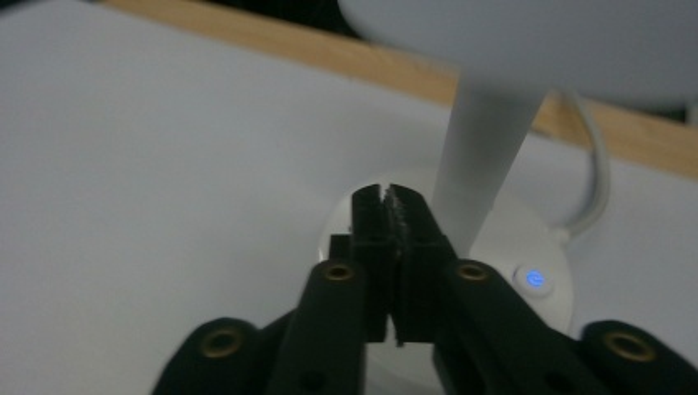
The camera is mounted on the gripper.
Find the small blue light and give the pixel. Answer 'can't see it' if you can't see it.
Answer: x=534, y=278
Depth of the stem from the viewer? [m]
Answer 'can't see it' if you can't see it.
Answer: About 0.102 m.
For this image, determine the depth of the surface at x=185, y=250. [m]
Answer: The camera is 0.195 m from the surface at x=185, y=250.
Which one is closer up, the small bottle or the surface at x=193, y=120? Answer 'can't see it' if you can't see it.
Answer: can't see it
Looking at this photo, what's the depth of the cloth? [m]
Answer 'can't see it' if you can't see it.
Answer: can't see it
